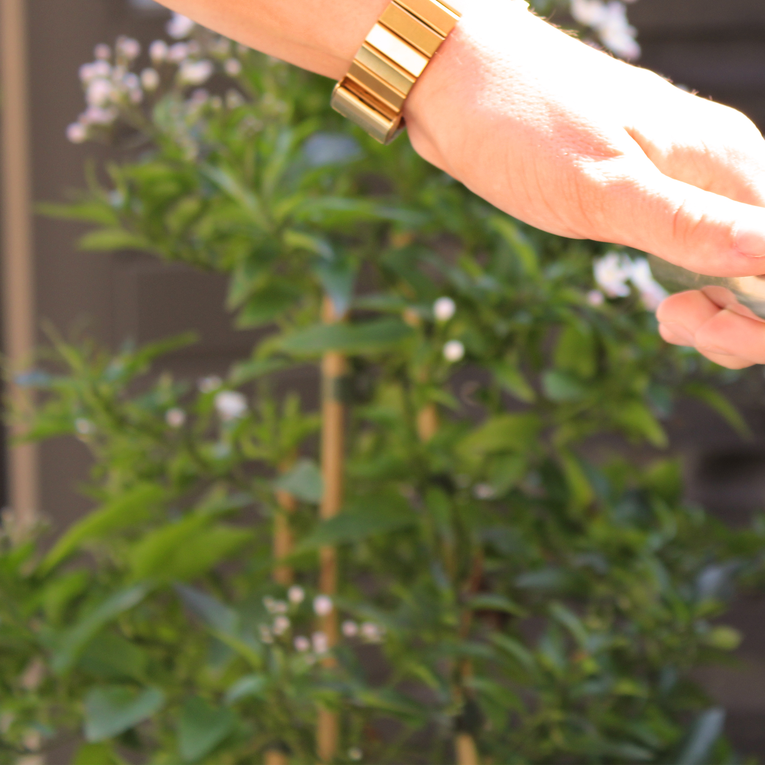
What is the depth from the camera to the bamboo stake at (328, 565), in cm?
219.5
